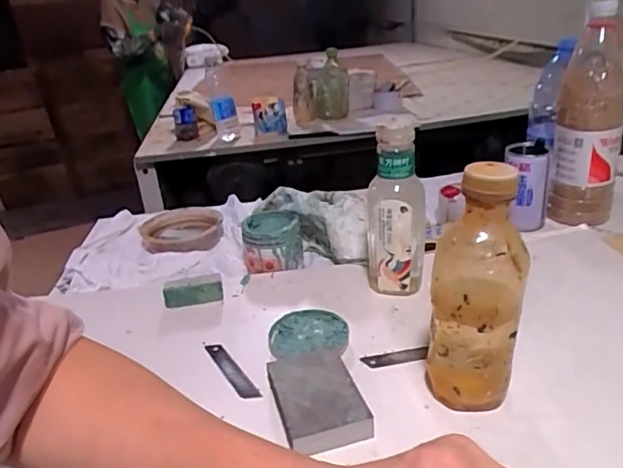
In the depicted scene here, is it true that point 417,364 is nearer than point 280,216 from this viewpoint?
Yes

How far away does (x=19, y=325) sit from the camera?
278mm

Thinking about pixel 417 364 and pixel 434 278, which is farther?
pixel 417 364

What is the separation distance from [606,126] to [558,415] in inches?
17.78

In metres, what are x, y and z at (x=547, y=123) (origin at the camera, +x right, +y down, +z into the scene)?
(0.413, -0.194, 0.902)

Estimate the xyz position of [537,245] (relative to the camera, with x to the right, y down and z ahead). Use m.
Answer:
(0.295, 0.015, 0.673)

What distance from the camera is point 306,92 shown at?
1507mm

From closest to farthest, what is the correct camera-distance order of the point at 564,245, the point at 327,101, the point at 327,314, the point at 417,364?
the point at 417,364 < the point at 327,314 < the point at 564,245 < the point at 327,101

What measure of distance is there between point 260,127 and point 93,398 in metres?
1.204

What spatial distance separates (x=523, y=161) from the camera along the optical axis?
730 millimetres

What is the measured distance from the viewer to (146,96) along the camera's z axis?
8.736 feet

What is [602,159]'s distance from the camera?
716mm

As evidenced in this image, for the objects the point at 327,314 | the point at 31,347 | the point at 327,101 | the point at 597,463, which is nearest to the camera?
the point at 31,347

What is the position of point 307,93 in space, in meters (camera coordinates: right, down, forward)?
(-0.012, -0.412, 1.513)

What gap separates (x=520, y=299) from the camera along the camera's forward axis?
15.31 inches

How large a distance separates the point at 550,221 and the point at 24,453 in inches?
29.20

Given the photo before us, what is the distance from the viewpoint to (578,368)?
1.546ft

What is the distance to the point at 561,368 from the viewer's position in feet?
1.569

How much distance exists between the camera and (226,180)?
1.521 m

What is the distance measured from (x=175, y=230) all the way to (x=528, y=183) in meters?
0.546

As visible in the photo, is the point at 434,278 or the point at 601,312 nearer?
the point at 434,278

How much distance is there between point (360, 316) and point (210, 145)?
0.908 metres

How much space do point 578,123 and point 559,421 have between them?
44.9 centimetres
